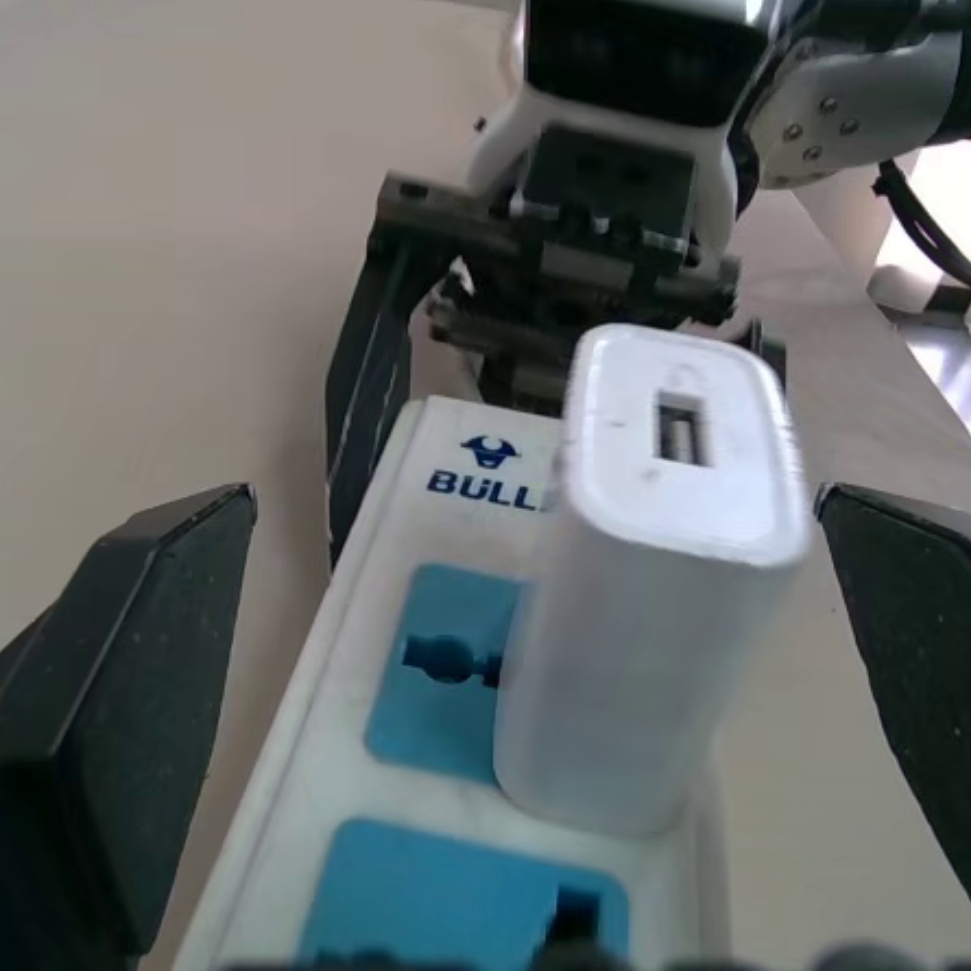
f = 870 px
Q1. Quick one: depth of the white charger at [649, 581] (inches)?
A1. around 3.5 in

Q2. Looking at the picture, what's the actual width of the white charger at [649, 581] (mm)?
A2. around 24 mm

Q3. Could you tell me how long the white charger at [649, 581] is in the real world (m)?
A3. around 0.067 m

